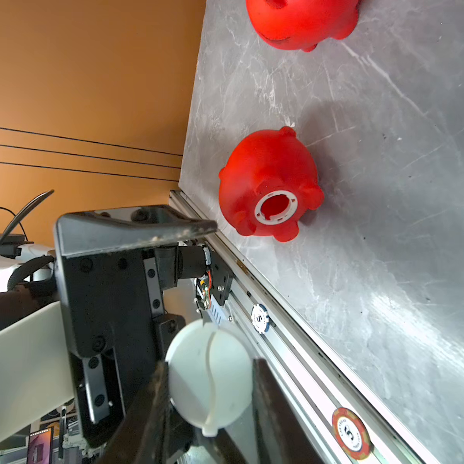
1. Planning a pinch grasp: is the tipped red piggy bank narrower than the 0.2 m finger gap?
yes
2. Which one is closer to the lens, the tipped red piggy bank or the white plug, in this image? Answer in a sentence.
Measured from the camera, the closer of the tipped red piggy bank and the white plug is the white plug.
